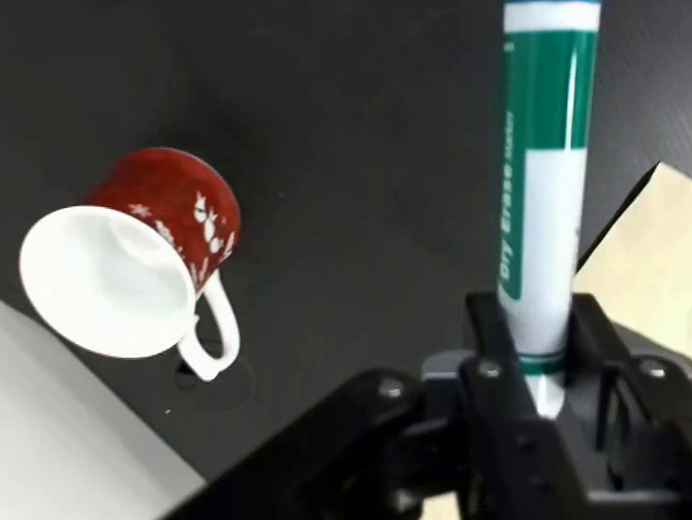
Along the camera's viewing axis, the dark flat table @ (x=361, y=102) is 405 mm out.
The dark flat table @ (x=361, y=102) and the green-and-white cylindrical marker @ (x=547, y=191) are 280 mm apart.
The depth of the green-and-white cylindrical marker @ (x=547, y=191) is 138 mm.
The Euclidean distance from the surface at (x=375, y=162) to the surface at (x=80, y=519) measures 410 mm.
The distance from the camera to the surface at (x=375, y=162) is 422 mm.
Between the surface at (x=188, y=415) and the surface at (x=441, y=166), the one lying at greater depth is the surface at (x=188, y=415).
